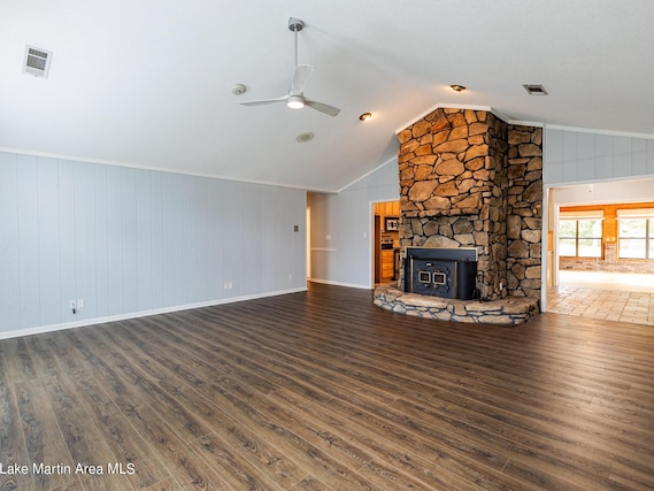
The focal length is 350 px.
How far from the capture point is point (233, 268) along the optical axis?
7.02 meters

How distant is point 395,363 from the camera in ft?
11.8

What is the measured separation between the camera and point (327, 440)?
2.26 m

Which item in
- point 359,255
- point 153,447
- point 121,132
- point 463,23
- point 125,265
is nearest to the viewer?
point 153,447

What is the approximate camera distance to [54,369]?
3.48 meters

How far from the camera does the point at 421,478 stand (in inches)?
74.8

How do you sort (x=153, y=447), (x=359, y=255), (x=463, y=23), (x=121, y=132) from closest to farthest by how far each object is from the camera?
(x=153, y=447)
(x=463, y=23)
(x=121, y=132)
(x=359, y=255)

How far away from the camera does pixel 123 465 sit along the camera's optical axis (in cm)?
202

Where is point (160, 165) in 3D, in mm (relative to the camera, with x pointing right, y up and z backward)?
(-2815, 1358, -5799)

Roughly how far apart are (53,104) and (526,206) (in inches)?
277

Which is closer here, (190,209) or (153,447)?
(153,447)

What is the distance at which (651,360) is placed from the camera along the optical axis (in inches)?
144

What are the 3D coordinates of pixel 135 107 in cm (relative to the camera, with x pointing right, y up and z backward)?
(-239, 171, -426)

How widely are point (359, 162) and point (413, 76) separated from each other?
3211mm

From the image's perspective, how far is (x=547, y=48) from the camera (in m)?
3.02

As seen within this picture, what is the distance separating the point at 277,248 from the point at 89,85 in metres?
4.72

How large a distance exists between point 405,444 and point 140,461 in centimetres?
162

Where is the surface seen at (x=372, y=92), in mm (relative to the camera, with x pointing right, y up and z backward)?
(670, 2240, -5095)

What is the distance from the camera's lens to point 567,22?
2.60m

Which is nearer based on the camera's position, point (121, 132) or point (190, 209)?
point (121, 132)

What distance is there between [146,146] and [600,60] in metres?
5.52

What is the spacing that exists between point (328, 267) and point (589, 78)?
688 centimetres

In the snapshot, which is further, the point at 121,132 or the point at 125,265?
the point at 125,265
